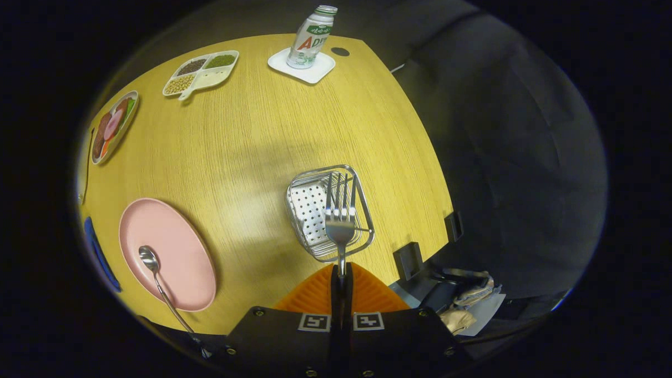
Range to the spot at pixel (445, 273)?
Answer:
907 millimetres
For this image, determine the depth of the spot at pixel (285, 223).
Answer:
258 millimetres
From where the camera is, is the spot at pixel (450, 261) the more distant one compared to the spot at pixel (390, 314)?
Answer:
yes
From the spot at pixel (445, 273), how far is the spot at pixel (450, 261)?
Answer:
164 millimetres
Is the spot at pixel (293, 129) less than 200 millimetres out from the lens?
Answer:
no
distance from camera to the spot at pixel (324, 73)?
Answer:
336 millimetres
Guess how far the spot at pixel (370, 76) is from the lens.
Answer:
405 millimetres
